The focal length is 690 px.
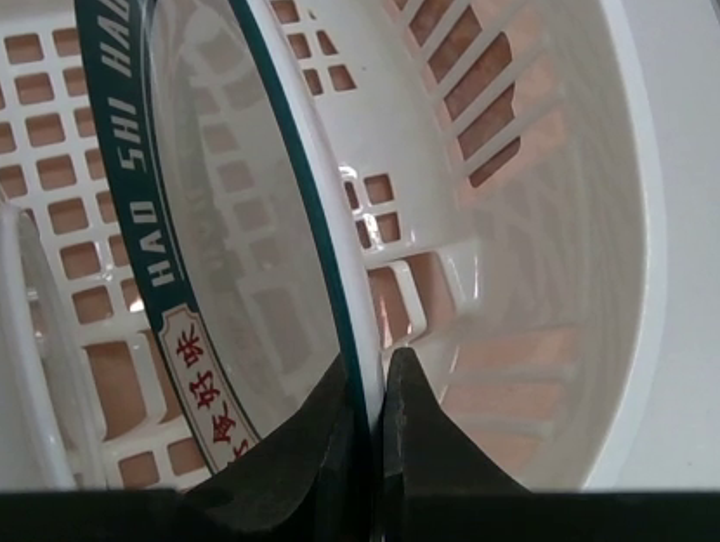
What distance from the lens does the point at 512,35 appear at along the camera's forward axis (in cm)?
28.1

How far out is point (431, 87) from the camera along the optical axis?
0.351 m

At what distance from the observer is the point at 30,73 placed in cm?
33.8

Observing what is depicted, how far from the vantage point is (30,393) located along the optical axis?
16.0 cm

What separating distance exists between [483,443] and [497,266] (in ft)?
0.276

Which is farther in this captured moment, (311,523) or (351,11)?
(351,11)

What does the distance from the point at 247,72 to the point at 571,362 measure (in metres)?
0.146

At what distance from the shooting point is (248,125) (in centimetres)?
18.3

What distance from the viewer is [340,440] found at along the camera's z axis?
94mm

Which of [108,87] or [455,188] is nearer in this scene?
[108,87]

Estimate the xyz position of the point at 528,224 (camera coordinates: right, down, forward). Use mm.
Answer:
(71, -19, 286)

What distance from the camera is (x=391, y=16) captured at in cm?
35.8

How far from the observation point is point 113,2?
19.9 centimetres

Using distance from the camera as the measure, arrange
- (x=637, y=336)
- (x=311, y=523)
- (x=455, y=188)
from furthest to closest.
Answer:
(x=455, y=188)
(x=637, y=336)
(x=311, y=523)

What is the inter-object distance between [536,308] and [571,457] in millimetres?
77

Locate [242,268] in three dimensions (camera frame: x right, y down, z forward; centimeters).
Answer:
(-3.6, -0.1, 21.3)

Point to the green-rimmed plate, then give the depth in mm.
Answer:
[245, 202], 199 mm

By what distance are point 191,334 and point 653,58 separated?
36.0cm
